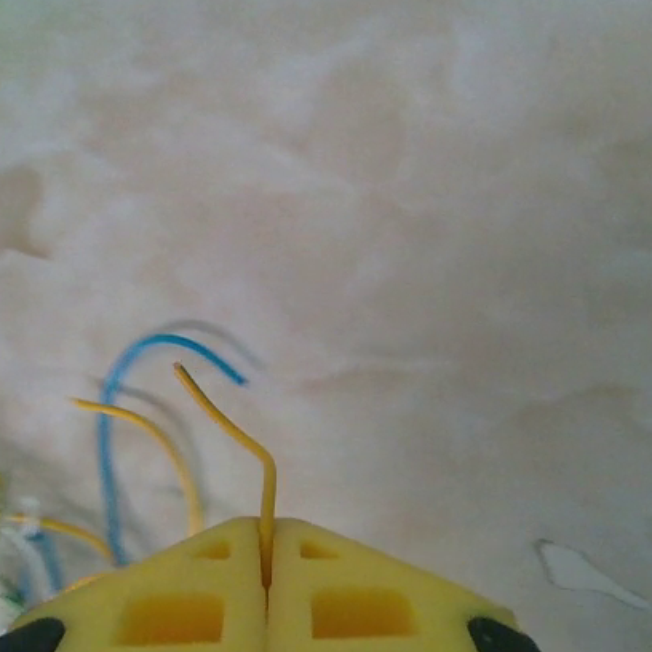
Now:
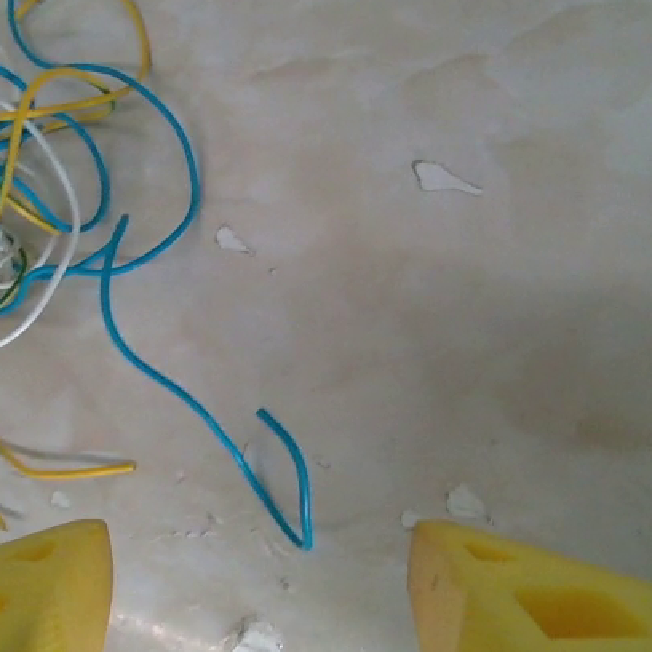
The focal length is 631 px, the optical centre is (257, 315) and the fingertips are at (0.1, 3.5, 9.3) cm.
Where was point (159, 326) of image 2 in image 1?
out of view
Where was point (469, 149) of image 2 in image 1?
[623, 536]
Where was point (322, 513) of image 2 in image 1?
out of view
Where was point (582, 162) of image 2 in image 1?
out of view
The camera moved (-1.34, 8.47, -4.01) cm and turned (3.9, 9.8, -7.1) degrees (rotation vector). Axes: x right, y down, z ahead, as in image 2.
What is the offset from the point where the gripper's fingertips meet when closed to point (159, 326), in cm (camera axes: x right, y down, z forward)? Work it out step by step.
Match in image 1: out of view, so can't triangulate
Depth by eye ≈ 16.2 cm
Right of the camera = (x - centre x) × depth / focal length = (159 - 257) × 16.2 / 631 = -2.5 cm
Down from the camera = (y - centre y) × depth / focal length = (326 - 315) × 16.2 / 631 = 0.3 cm
From the fingertips = (right, down, depth) - fingertips = (-2.5, 0.3, 16.2) - (0.1, 3.5, 9.3) = (-2.6, -3.2, 6.9) cm
If I closed now, would that point be between the fingertips? no
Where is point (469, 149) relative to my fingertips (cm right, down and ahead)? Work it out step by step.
Match in image 1: (623, 536)
Lens distortion: small
Corrected for the turn = (623, 536) rotated by (-3.9, -9.8, 7.1) degrees = (468, 602)
Shift in y = 602 - 149 = 453 px
Pixels from centre = 602 - 315 = 287 px
Depth = (focal length × move down - pixels from centre × move ahead) / shift = (631 × 8.47 - 287 × (-4.01)) / 453 = (5344.57 - (-1150.87)) / 453 = 6495.44 / 453 = 14.3 cm
Right of the camera = (x - centre x) × depth / focal length = (469 - 257) × 14.3 / 631 = 4.8 cm
Down from the camera = (y - centre y) × depth / focal length = (149 - 315) × 14.3 / 631 = -3.8 cm
From the fingertips = (right, down, depth) - fingertips = (4.8, -3.8, 14.3) - (0.1, 3.5, 9.3) = (4.7, -7.3, 5.0) cm
If I closed now, would that point be between the fingertips? no
